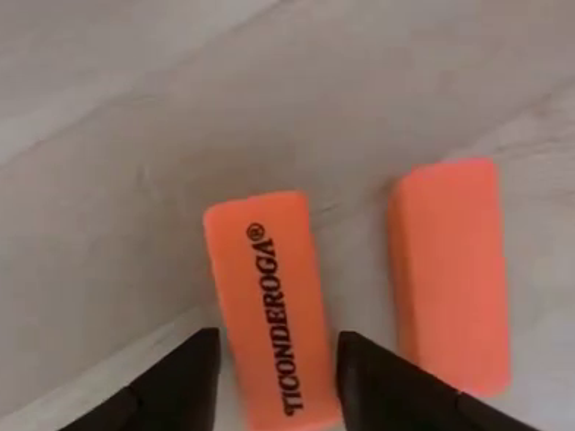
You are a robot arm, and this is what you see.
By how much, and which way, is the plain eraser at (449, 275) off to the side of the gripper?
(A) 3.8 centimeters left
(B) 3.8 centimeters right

(B)

